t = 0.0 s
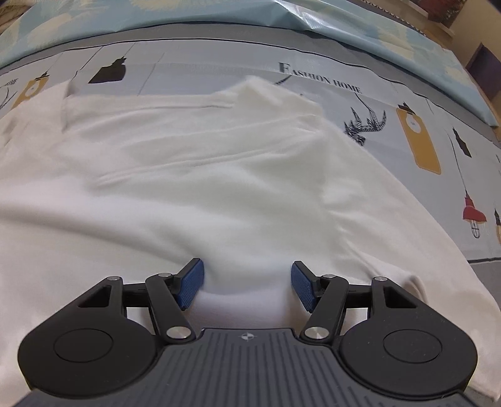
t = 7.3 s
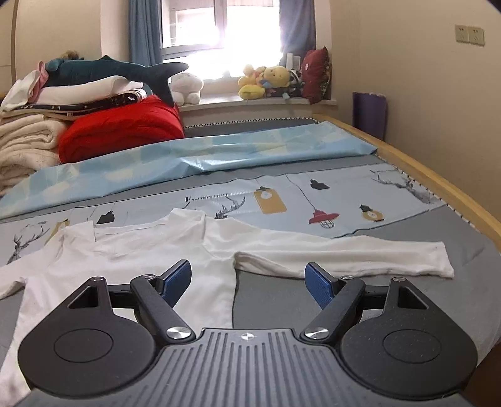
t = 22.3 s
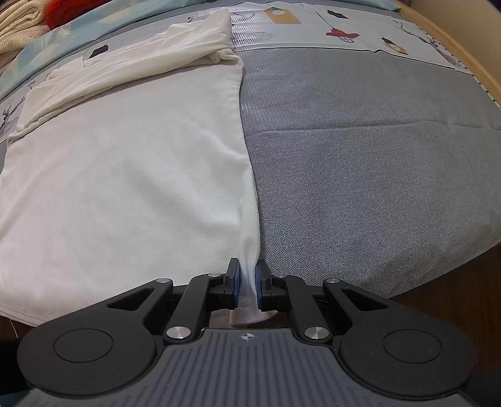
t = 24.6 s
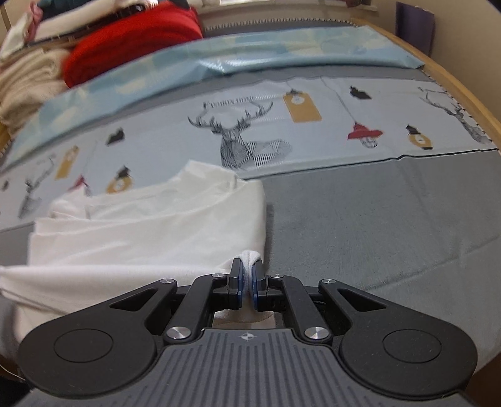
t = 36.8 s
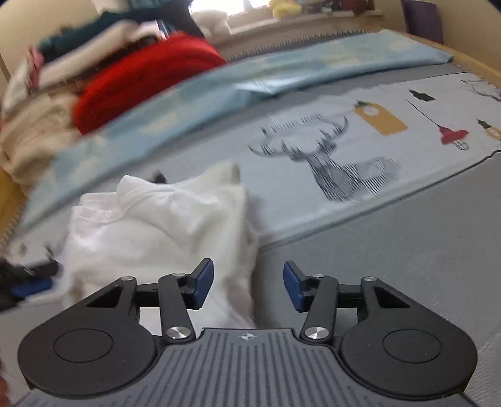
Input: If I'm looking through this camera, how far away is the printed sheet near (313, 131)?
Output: About 38.6 cm from the camera.
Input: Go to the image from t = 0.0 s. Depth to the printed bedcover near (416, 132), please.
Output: Estimated at 26.7 cm.
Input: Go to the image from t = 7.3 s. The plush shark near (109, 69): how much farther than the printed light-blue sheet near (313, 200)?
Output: Estimated 22.8 cm.
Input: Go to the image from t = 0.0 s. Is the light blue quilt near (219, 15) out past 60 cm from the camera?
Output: Nope
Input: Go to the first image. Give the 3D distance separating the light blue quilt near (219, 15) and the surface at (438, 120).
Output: Somewhere around 43.9 cm.
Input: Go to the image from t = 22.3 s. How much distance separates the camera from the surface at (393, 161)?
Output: I'd say 20.8 cm.
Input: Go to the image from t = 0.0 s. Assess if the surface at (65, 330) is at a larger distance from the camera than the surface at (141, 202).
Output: Nope
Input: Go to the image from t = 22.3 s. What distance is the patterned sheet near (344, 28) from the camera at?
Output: About 36.6 cm.
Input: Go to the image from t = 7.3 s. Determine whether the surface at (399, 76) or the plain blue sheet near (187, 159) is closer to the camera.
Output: The plain blue sheet near (187, 159), it seems.
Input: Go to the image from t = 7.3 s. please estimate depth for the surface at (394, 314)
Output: Roughly 5.9 cm.
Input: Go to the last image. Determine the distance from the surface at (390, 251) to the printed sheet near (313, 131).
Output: 25.7 cm or so.
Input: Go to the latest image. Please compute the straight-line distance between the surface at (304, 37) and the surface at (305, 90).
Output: Estimated: 77.0 cm.
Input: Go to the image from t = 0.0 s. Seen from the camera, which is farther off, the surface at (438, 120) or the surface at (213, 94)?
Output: It's the surface at (438, 120).
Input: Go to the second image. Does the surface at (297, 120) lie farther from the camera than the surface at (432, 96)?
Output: Yep
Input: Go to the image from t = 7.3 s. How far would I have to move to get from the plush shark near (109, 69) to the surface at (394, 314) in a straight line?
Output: My estimate is 124.4 cm.
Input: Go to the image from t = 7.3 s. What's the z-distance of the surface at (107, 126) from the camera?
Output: About 75.3 cm from the camera.
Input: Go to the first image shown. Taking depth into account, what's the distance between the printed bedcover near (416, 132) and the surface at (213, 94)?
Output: 28.9 cm
